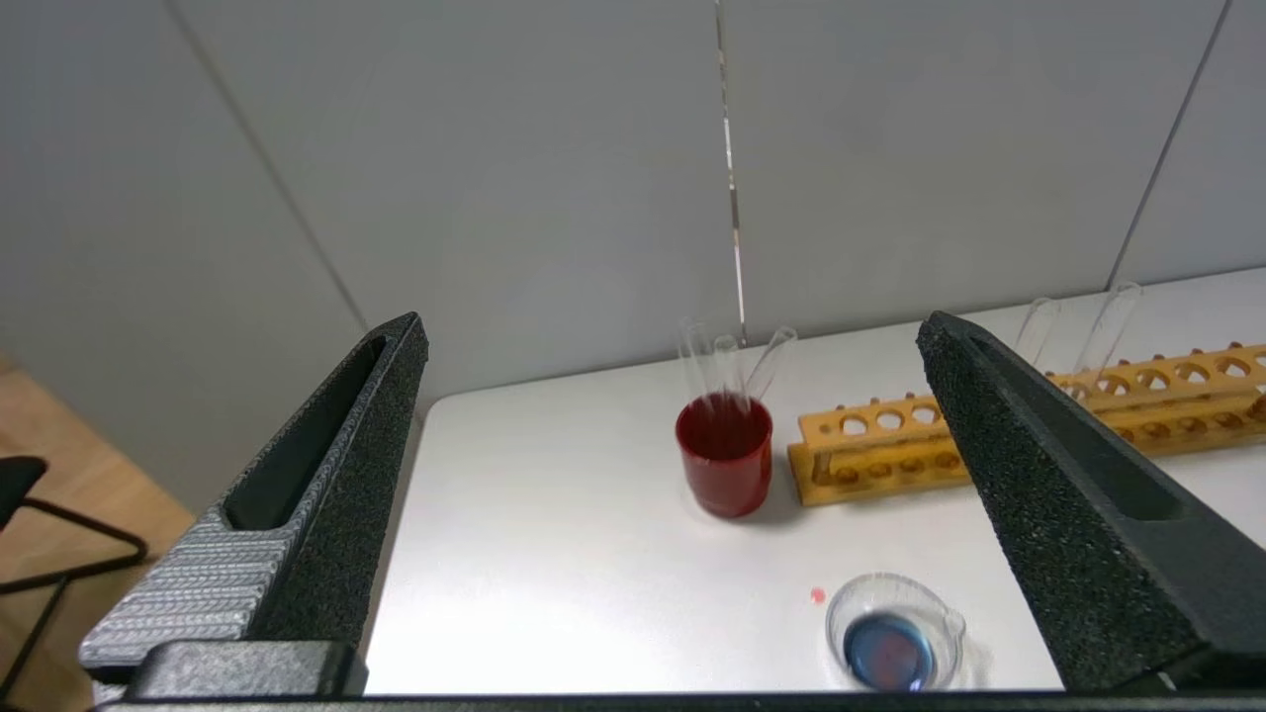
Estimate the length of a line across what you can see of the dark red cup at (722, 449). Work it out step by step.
Real size ~ 10.8 cm
Endpoints: (721, 516), (724, 394)
Size in the image = sqrt((724 - 721)**2 + (516 - 394)**2) = 122 px
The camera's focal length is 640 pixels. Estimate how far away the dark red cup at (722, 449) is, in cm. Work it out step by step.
Distance = focal length * real size / size in the image = 640 * 10.8 / 122 = 56.7 cm
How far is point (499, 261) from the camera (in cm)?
65.6
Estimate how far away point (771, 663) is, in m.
0.483
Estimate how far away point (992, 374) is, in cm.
10.1
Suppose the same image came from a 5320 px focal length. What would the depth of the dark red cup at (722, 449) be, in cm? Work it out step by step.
Distance = focal length * real size / size in the image = 5320 * 10.8 / 122 = 471.0 cm
